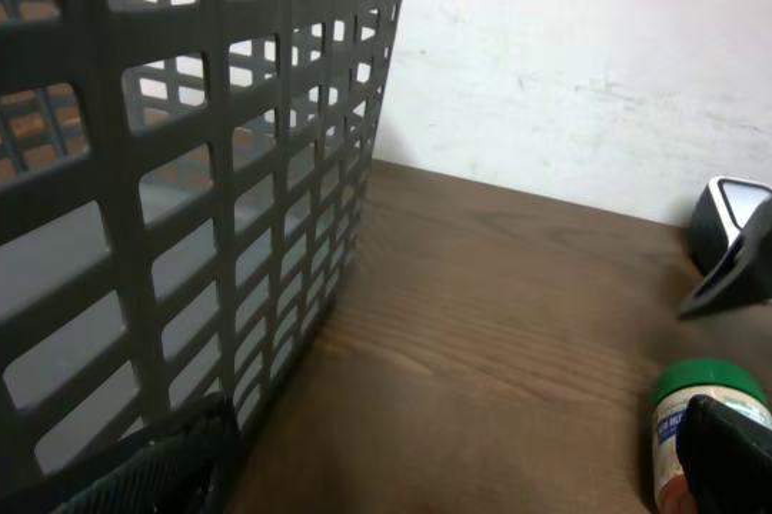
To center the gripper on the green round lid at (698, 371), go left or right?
right

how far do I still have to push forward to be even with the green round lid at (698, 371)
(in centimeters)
15.1 centimeters

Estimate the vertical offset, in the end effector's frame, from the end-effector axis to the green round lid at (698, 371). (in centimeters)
11.3 centimeters down

